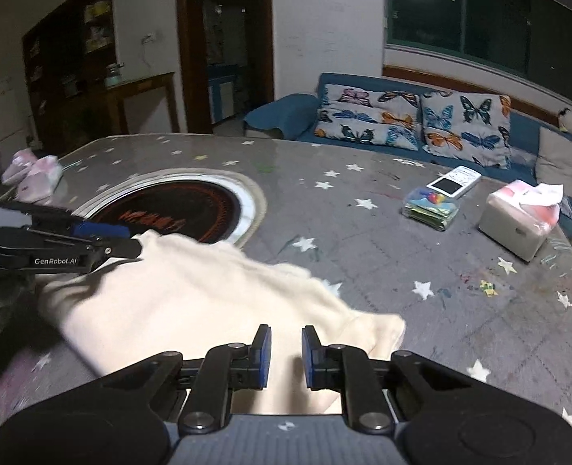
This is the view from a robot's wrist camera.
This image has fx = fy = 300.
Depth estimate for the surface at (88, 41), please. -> 236.6 cm
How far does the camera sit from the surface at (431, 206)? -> 34.7 cm
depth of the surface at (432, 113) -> 160.6 cm
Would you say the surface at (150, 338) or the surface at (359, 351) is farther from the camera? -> The surface at (150, 338)
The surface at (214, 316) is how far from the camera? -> 20.1 cm
